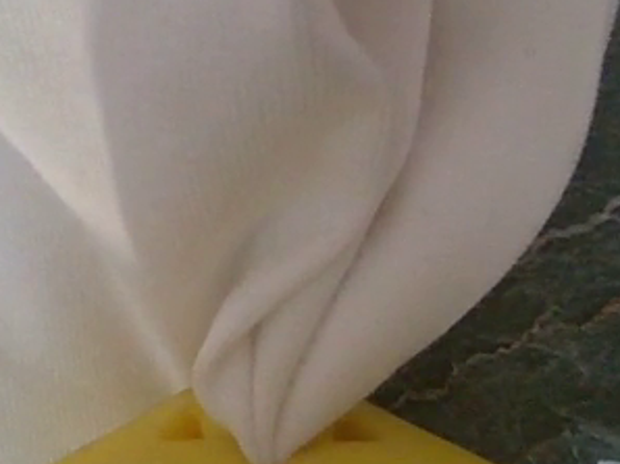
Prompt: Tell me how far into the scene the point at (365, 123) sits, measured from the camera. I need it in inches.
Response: 3.1 in.

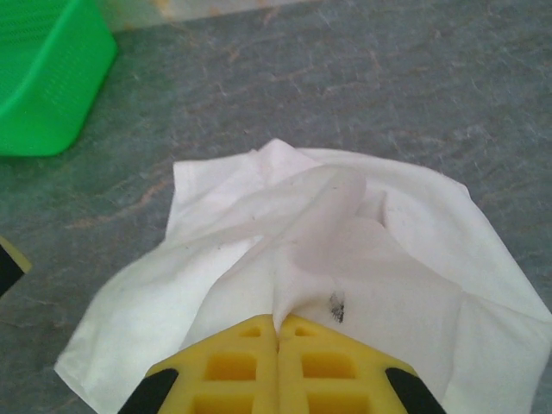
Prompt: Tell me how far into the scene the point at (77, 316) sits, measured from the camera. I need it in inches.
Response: 12.2 in.

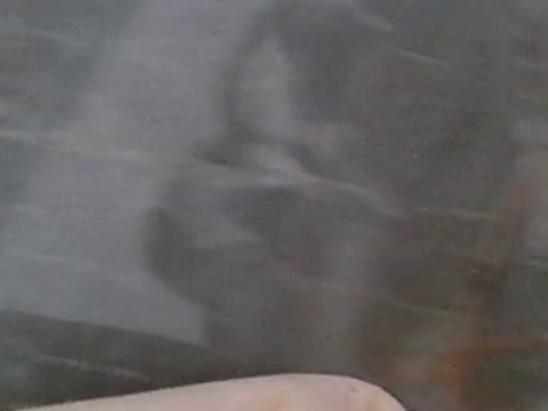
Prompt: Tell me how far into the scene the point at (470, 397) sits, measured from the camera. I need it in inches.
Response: 3.3 in.

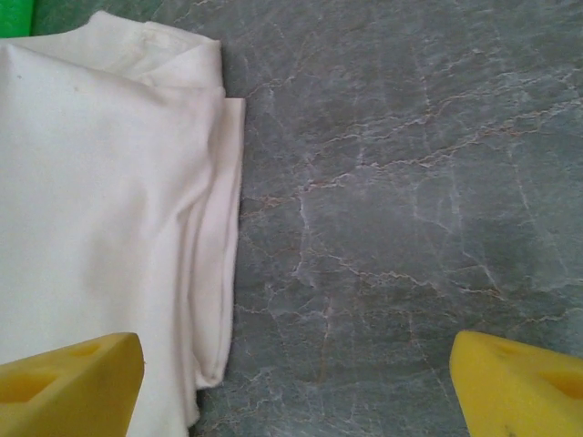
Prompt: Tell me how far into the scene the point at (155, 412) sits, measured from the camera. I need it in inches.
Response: 7.1 in.

